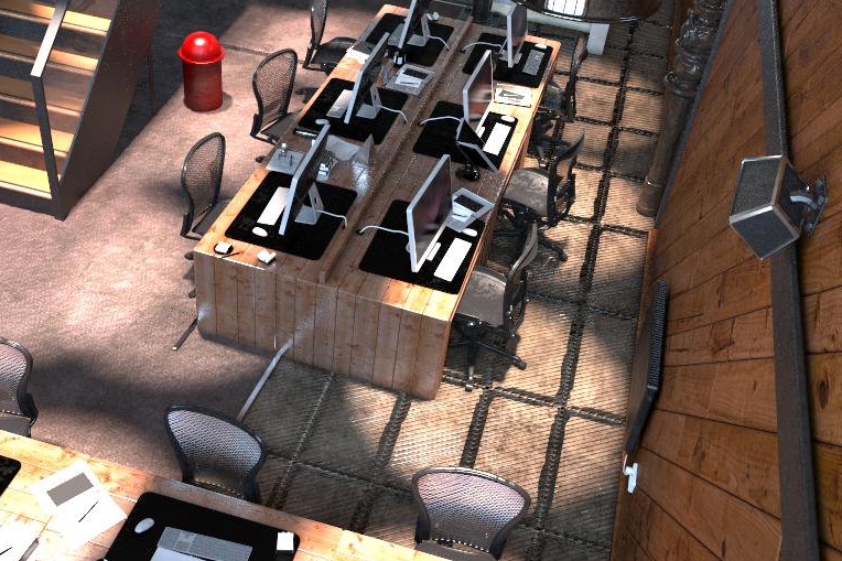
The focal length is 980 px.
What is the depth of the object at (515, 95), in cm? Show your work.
Edges: (494, 92), (531, 98)
Real span: about 32.3 cm
Apparent span = sqrt((531 - 494)^2 + (98 - 92)^2) = 37 px
Distance from the camera = focal length * real span / apparent span = 980 * 32.3 / 37 = 855.5 cm
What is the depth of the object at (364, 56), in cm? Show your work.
Edges: (358, 63), (383, 39)
Real span: about 30.9 cm
Apparent span = sqrt((383 - 358)^2 + (63 - 39)^2) = 35 px
Distance from the camera = focal length * real span / apparent span = 980 * 30.9 / 35 = 865.2 cm
